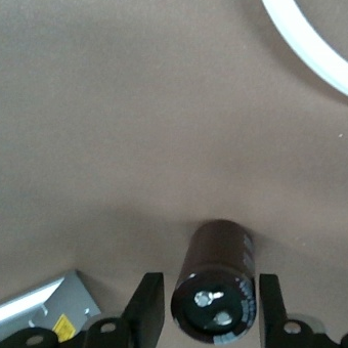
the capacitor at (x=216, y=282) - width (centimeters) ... 3
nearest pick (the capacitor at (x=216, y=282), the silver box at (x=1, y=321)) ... capacitor
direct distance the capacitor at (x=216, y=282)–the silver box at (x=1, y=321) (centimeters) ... 11
